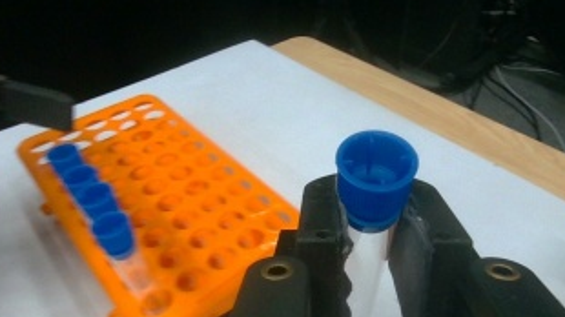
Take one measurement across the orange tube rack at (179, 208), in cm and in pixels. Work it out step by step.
Real span ≈ 12.1 cm
Edge pixels: (80, 250), (239, 164)
Span in the image = sqrt((239 - 80)^2 + (250 - 164)^2) = 181 px
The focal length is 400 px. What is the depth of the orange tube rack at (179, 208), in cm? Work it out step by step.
Depth = focal length * real span / span in the image = 400 * 12.1 / 181 = 26.7 cm
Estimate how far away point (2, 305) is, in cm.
27.8
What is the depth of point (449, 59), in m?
1.530
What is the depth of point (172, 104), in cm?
46.3
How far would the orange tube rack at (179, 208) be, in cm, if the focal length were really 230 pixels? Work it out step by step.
Depth = focal length * real span / span in the image = 230 * 12.1 / 181 = 15.4 cm
